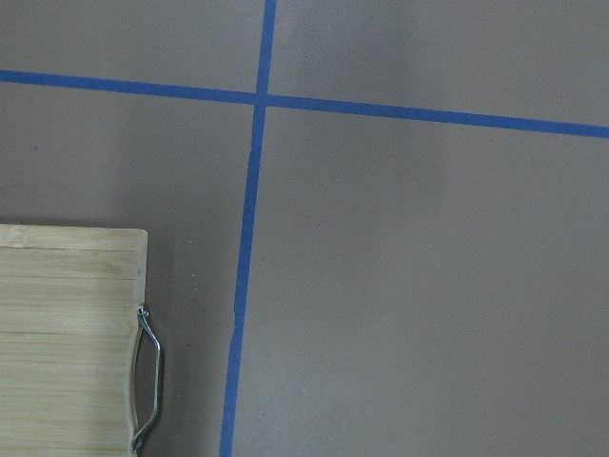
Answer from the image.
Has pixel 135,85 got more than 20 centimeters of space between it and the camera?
yes
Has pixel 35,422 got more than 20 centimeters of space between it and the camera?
yes
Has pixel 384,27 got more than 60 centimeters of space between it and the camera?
no
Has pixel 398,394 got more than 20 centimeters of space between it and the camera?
yes
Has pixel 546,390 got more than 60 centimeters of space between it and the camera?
no
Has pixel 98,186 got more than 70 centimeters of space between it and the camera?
no
